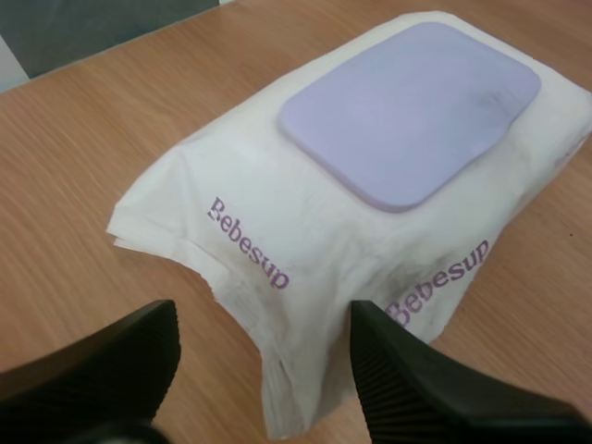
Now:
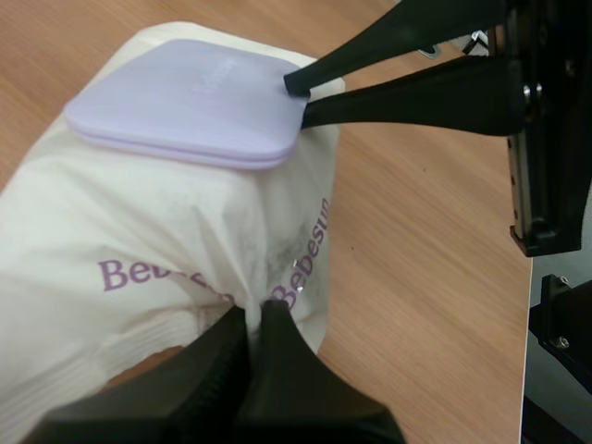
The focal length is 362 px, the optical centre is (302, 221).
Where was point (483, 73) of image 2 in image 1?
moved
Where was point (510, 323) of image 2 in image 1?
out of view
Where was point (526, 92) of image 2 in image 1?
out of view
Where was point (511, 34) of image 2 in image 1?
out of view
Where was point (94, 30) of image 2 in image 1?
[306, 29]
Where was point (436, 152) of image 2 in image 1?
out of view
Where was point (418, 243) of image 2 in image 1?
out of view
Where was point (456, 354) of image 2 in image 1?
out of view
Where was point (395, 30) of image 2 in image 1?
out of view
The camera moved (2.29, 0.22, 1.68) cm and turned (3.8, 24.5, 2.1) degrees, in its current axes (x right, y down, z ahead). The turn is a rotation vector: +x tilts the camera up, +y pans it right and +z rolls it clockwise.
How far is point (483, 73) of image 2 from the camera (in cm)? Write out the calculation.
Match in image 1: it moved, so can't triangulate
Depth by eye ≈ 10.1 cm
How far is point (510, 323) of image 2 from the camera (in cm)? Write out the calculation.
Match in image 1: out of view, so can't triangulate
Depth by eye ≈ 25.8 cm
